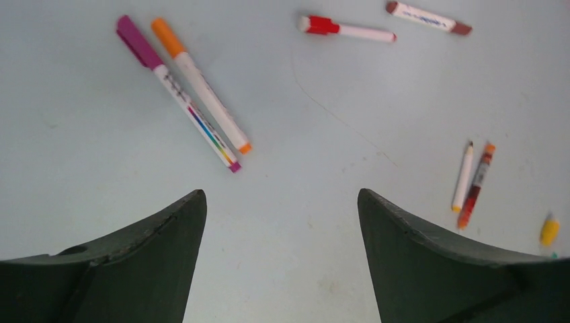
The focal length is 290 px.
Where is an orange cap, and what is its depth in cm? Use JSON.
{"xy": [163, 31], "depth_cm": 21.8}
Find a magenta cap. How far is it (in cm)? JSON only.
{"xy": [129, 33], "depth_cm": 20.9}
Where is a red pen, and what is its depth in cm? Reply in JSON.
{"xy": [489, 148], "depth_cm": 36.0}
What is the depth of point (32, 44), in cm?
19.7
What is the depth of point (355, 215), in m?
0.289
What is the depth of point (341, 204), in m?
0.283
